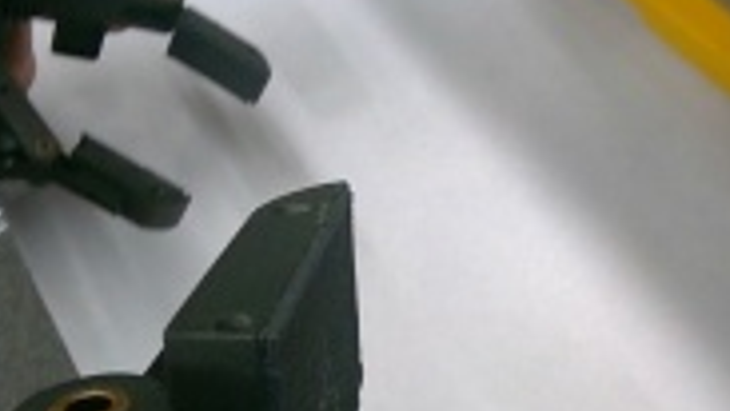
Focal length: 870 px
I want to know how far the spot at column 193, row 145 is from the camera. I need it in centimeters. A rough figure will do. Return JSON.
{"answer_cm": 41}

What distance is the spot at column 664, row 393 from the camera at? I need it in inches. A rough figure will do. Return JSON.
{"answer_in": 11}

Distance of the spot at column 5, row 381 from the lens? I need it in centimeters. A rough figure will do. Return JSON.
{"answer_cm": 129}

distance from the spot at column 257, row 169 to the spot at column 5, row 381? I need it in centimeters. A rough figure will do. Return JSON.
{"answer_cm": 104}

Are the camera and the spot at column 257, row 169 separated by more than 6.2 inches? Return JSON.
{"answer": true}

